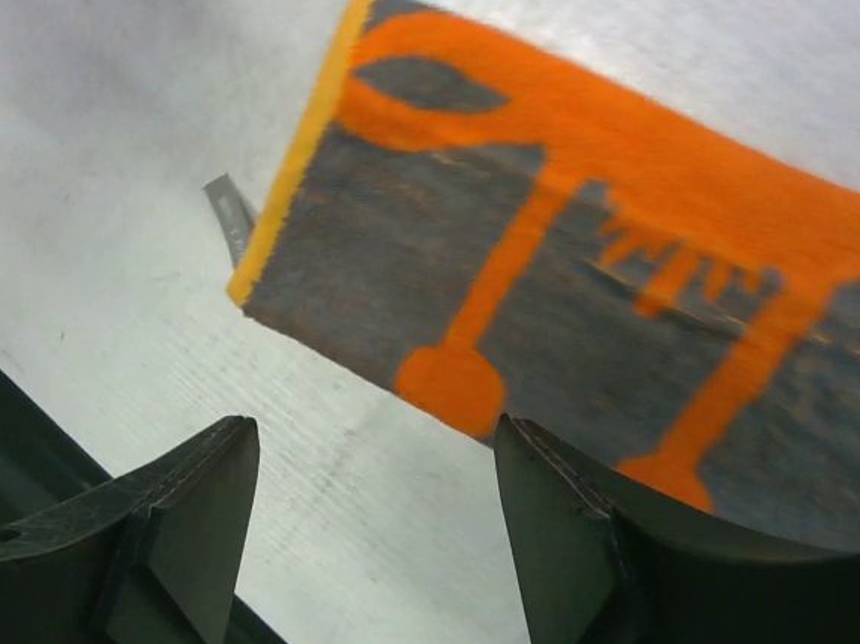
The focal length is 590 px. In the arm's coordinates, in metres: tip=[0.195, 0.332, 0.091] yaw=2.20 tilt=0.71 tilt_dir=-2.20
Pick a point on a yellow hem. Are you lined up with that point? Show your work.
Yellow hem: pixel (327, 87)
Where the gripper would land, going straight down: (421, 358)
Error right in the image ≈ -0.033 m
Error up in the image ≈ 0.096 m
Image right, in the arm's axes = (cos(yaw), sin(yaw)) = (cos(2.20), sin(2.20)) = (-0.589, 0.808)
Image up, in the arm's axes = (-sin(yaw), cos(yaw)) = (-0.808, -0.589)
Move = error right × image right + error up × image up = -0.033 × (-0.589, 0.808) + 0.096 × (-0.808, -0.589) = (-0.058, -0.083) m
Target = tip + move = (0.195, 0.332) + (-0.058, -0.083) = (0.137, 0.249) m
Distance to move = √((-0.058)² + (-0.083)²) = 0.101 m
Lined up (within 0.02 m)? 0.101 ≥ 0.02, so no
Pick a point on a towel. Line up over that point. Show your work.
Towel: pixel (494, 230)
Where the gripper would land, going straight down: (421, 358)
Error right in the image ≈ 0.025 m
Error up in the image ≈ 0.048 m
Image right, in the arm's axes = (cos(yaw), sin(yaw)) = (cos(2.20), sin(2.20)) = (-0.589, 0.808)
Image up, in the arm's axes = (-sin(yaw), cos(yaw)) = (-0.808, -0.589)
Move = error right × image right + error up × image up = 0.025 × (-0.589, 0.808) + 0.048 × (-0.808, -0.589) = (-0.054, -0.008) m
Target = tip + move = (0.195, 0.332) + (-0.054, -0.008) = (0.141, 0.324) m
Distance to move = √((-0.054)² + (-0.008)²) = 0.055 m
Lined up before the move (within 0.02 m)? 0.055 ≥ 0.02, so no
